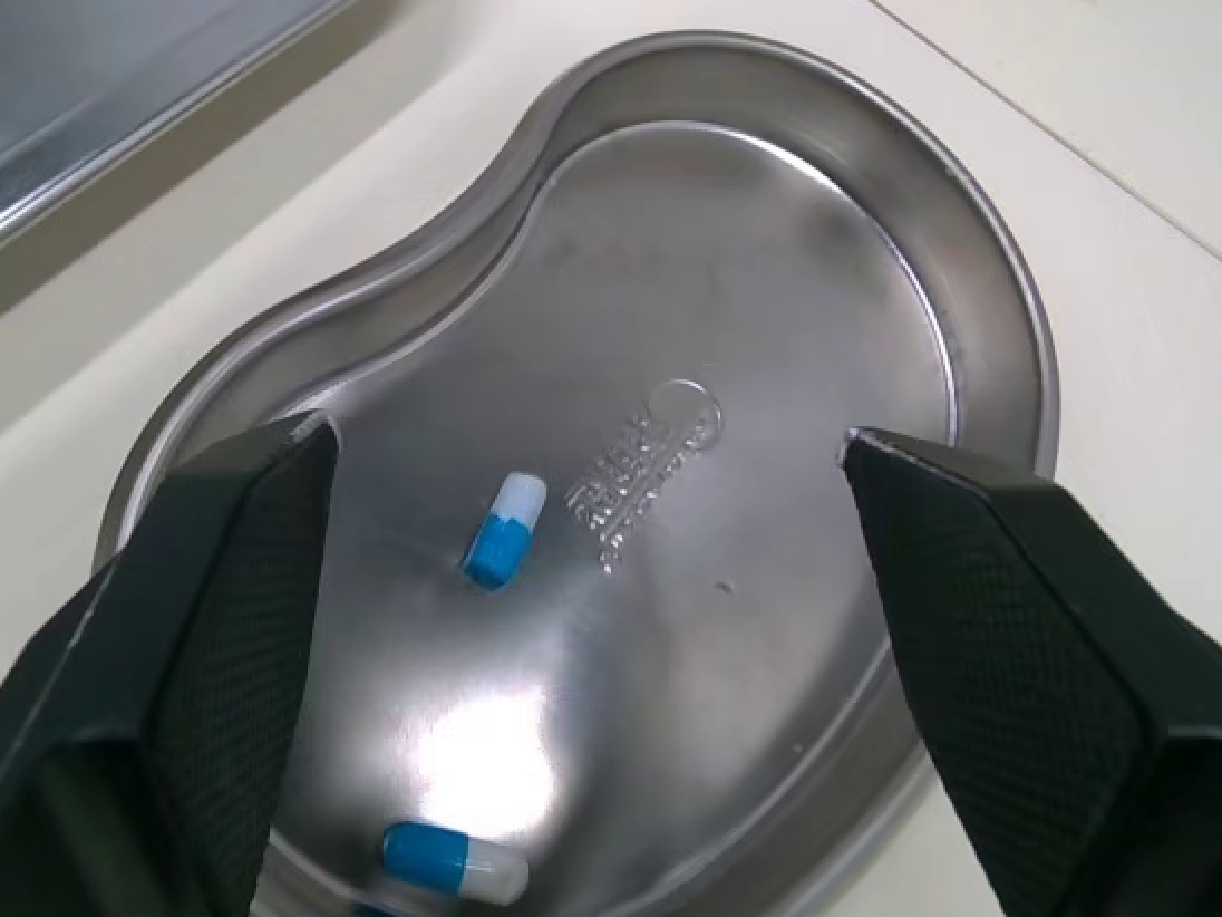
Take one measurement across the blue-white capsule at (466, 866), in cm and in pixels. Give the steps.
Real size ≈ 2.1 cm
Edge pixels: (384, 846), (527, 882)
Apparent size = √((527 - 384)² + (882 - 846)²) = 147 px
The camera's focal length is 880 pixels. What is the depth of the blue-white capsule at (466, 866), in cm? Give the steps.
Distance = focal length × real size / apparent size = 880 × 2.1 / 147 = 12.6 cm
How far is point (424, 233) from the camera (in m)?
0.15
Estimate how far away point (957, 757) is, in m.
0.08
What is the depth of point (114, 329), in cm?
14.9
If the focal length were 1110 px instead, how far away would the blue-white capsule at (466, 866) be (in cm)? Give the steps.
Distance = focal length × real size / apparent size = 1110 × 2.1 / 147 = 15.9 cm
